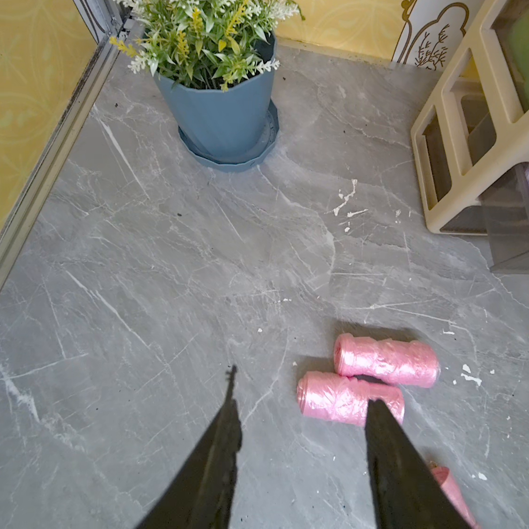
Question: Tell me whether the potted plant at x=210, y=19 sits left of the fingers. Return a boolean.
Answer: true

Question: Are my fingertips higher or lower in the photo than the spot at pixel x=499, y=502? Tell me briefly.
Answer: The fingertips are higher in the photo.

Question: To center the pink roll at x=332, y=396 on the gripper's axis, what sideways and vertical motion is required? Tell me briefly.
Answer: It's 31 mm to the right and 170 mm down.

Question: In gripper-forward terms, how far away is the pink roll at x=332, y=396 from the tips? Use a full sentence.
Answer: Measured along the approach axis, the fingertips are short of the pink roll at x=332, y=396 by 139 mm.

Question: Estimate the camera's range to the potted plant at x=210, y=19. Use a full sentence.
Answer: Along the camera's viewing axis, the potted plant at x=210, y=19 is 265 mm out.

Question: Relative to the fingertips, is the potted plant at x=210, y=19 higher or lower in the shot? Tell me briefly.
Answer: In the shot, the potted plant at x=210, y=19 appears higher than the fingertips.

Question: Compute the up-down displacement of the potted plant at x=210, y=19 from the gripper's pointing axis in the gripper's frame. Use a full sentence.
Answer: To line the gripper up with the potted plant at x=210, y=19 in its own frame, it must move 123 mm up.

